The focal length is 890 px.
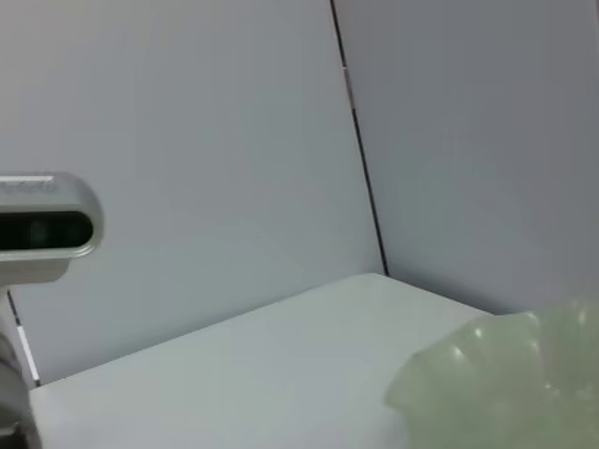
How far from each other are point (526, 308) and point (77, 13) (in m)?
0.49

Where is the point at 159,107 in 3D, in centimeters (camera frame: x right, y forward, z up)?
(-14.0, 88.9, 11.7)

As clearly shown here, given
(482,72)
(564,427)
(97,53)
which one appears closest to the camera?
(564,427)

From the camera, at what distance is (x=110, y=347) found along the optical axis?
92.1 centimetres

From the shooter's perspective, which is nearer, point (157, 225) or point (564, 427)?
point (564, 427)

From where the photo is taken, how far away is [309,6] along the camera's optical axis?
928 millimetres

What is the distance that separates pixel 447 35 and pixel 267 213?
0.29m

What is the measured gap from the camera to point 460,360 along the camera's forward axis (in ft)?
2.03

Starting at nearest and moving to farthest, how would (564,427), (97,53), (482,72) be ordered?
(564,427)
(482,72)
(97,53)

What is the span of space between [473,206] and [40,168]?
0.41 m

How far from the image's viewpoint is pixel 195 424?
717 mm

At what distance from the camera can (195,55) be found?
0.89 meters

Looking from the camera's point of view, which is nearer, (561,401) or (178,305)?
(561,401)

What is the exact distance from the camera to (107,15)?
0.85 meters

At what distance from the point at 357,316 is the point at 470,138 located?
214mm

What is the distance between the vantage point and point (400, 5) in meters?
0.81

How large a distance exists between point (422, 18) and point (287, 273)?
32.6 cm

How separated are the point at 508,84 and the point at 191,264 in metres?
0.39

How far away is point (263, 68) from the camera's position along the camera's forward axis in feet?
3.02

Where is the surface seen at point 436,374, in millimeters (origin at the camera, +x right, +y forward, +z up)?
(93, 604, -102)

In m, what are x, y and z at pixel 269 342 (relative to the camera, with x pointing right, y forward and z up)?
(-0.029, 0.864, -0.116)

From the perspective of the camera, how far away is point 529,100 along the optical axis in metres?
0.68

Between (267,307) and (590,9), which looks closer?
(590,9)
